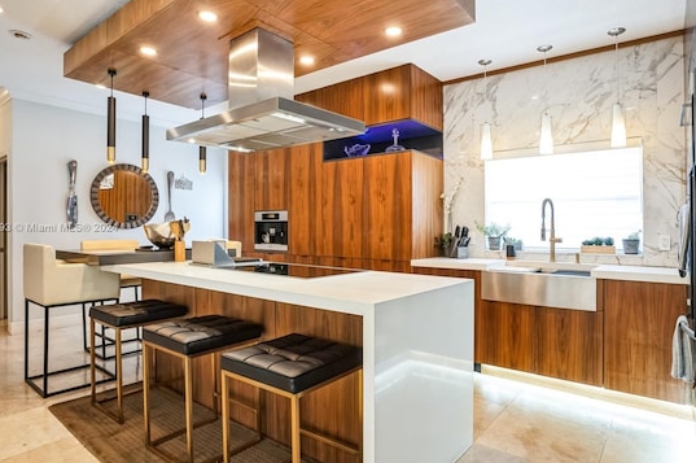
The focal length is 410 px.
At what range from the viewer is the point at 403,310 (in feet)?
5.56

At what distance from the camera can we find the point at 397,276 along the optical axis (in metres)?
2.34

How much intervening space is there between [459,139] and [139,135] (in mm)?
4469

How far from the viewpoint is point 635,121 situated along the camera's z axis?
314cm

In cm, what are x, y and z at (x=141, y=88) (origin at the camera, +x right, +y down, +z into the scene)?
(-177, -123, 362)

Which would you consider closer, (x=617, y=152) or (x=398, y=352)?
(x=398, y=352)

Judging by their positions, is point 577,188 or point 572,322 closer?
point 572,322

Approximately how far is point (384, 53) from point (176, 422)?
3.14m

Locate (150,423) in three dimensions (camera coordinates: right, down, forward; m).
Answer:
(-1.19, 1.16, 2.56)

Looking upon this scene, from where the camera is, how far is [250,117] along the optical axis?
2379 mm

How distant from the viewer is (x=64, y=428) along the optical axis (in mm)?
2546

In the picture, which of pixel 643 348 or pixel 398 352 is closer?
pixel 398 352

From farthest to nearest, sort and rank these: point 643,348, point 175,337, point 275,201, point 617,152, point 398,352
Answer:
point 275,201 > point 617,152 > point 643,348 > point 175,337 > point 398,352

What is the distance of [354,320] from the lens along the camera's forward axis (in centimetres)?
192

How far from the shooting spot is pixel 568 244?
11.5ft

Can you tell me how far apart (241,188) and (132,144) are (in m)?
1.82

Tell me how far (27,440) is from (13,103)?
4.11 meters

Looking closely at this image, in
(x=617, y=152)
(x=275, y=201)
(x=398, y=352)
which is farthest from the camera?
(x=275, y=201)

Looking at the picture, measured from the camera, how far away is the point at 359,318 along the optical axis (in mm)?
1914

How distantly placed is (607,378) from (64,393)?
3.84 metres

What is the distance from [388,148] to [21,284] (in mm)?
4463

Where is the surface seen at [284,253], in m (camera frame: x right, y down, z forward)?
(-0.72, 0.25, 4.76)

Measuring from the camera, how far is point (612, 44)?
10.5 ft
